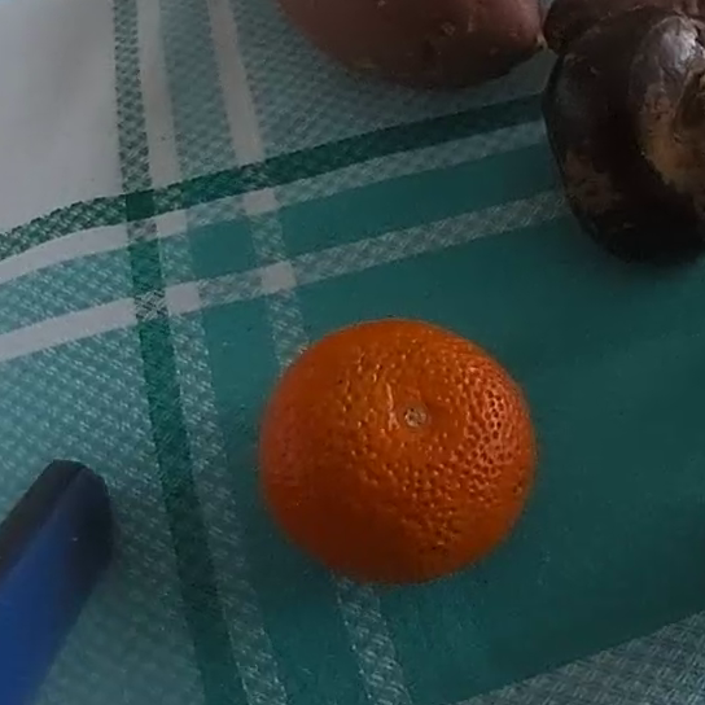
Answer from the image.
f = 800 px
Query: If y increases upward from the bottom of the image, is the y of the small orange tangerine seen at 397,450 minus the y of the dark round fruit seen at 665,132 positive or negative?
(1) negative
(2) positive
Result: (1)
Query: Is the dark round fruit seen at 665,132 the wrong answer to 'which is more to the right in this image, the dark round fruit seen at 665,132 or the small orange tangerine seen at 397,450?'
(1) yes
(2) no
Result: (2)
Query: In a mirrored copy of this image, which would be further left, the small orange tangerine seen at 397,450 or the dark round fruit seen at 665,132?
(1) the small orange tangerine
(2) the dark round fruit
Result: (2)
